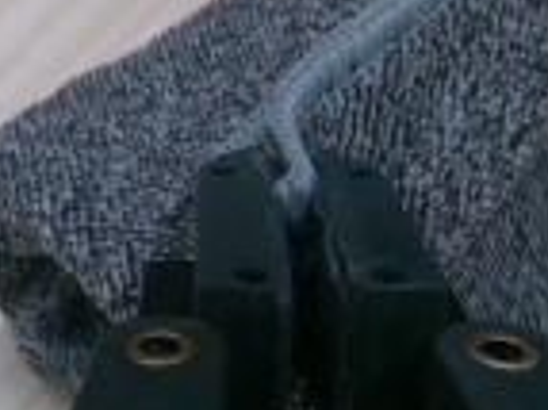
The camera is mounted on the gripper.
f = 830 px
Question: Need to know if the surface at (x=362, y=400) is further from the camera than the surface at (x=17, y=243). Answer yes or no.
Answer: no

Question: Need the closer of the surface at (x=82, y=220) and the surface at (x=477, y=293) to the camera.
Answer: the surface at (x=82, y=220)

Question: Camera distance of the surface at (x=159, y=346), in centimeters? A rough figure will do.
Answer: 7 centimeters

Question: The surface at (x=13, y=247) and the surface at (x=159, y=392): which one is nearer to the camera?
Answer: the surface at (x=159, y=392)

Question: How far apart are the surface at (x=362, y=400) and the surface at (x=159, y=346) in real space, point to point, in centimeters? A rough figure will do.
Answer: 2 centimeters

